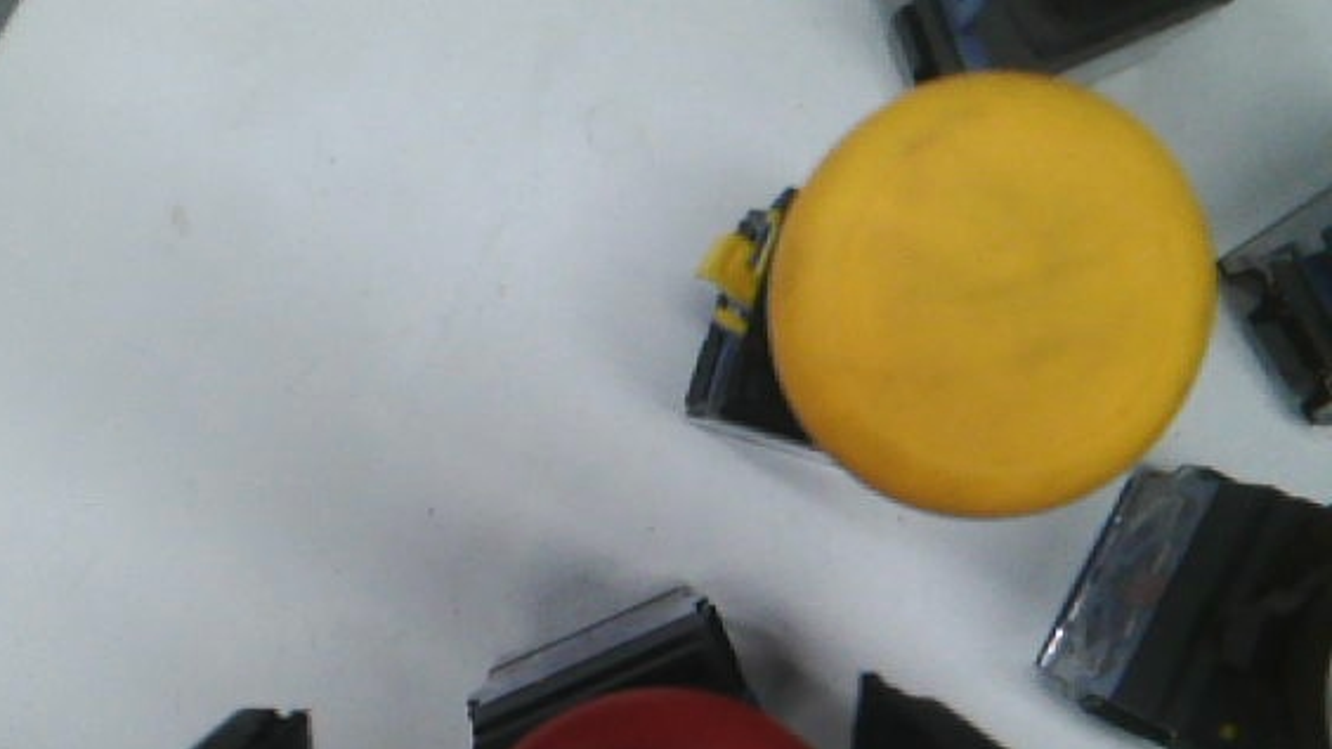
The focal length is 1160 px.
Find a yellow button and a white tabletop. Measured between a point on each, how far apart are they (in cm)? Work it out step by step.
Yellow button: at (990, 294), depth ≈ 10.1 cm
White tabletop: at (291, 424), depth ≈ 17.7 cm
Offset in the image plane ≈ 8.0 cm
Depth offset = 17.7 - 10.1 = 7.6 cm
Distance = √(offset in the image plane² + depth offset²) = √(8.0² + 7.6²) = 11.0 cm
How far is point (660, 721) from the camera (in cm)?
10.4
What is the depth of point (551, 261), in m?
0.176
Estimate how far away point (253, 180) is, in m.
0.176
